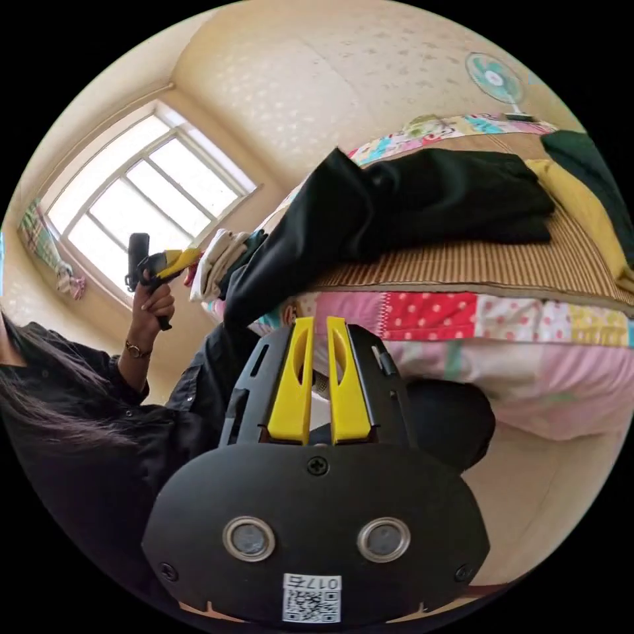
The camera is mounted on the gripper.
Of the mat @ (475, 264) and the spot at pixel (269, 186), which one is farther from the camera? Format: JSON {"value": "spot at pixel (269, 186)"}
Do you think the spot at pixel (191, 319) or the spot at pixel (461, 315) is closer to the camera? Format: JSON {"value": "spot at pixel (461, 315)"}
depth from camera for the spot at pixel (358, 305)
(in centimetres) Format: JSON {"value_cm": 20.3}
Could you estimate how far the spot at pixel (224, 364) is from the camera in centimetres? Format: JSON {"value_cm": 41.5}
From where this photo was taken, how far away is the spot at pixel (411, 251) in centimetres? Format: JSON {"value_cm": 19.1}
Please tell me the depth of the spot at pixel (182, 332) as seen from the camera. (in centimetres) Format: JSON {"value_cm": 131.4}
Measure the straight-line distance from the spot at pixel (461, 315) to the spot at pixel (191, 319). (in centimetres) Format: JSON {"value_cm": 167.5}
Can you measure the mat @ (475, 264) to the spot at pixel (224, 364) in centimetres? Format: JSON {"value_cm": 49.7}
